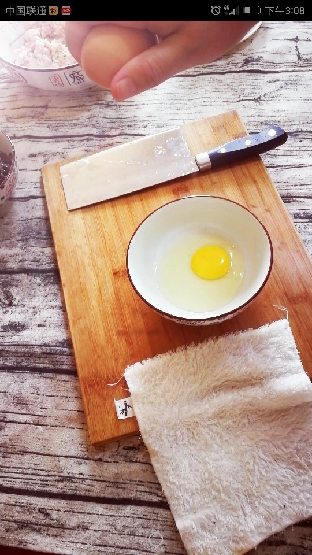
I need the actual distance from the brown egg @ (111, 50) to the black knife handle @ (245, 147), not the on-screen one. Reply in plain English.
About 264 mm.

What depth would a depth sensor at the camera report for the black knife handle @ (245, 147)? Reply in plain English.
About 644 mm.

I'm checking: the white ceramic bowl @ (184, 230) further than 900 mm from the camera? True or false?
false

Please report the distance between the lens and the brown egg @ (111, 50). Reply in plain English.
It's about 420 mm away.

